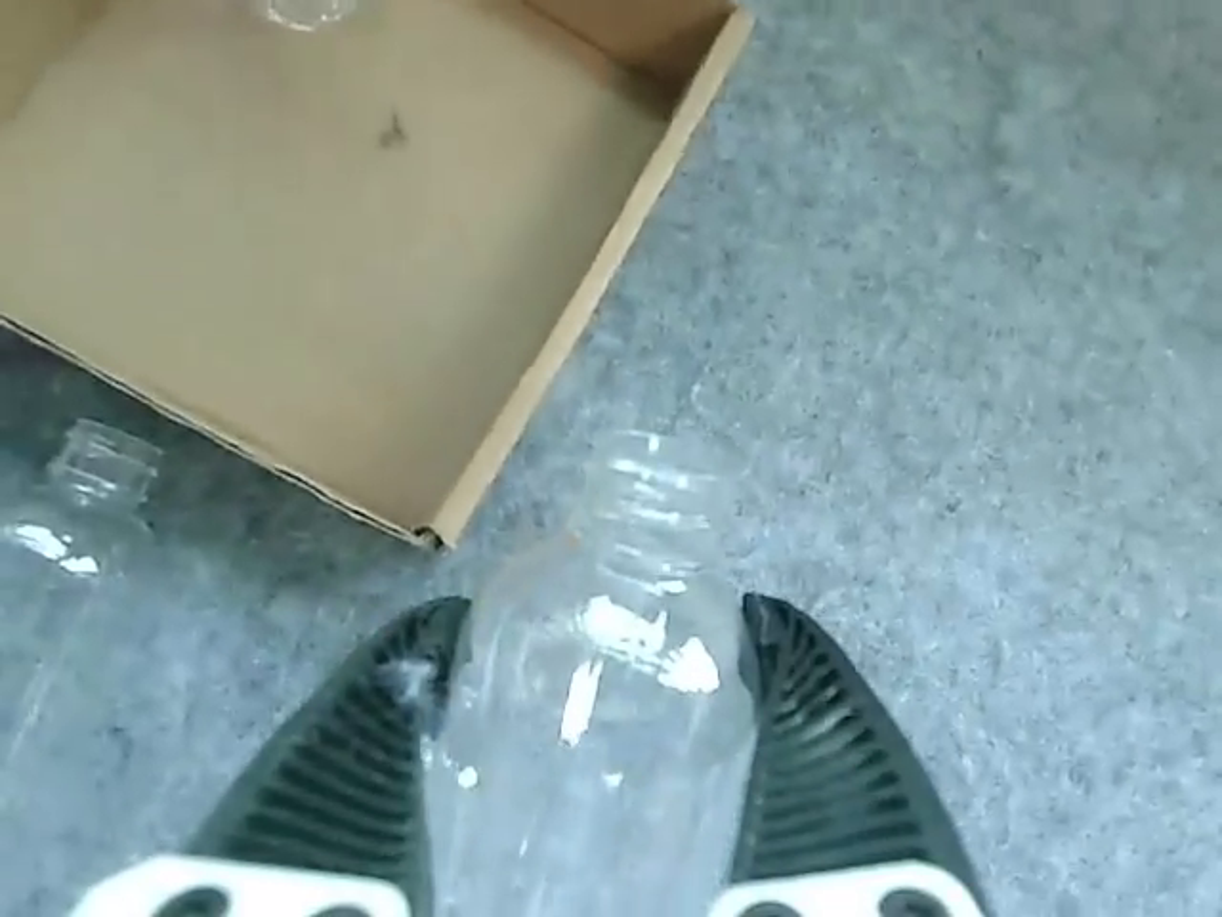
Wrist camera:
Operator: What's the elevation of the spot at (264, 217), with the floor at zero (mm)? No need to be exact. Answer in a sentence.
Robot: It's 0 millimeters up.
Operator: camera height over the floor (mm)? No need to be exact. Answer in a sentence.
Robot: It's 221 millimeters up.
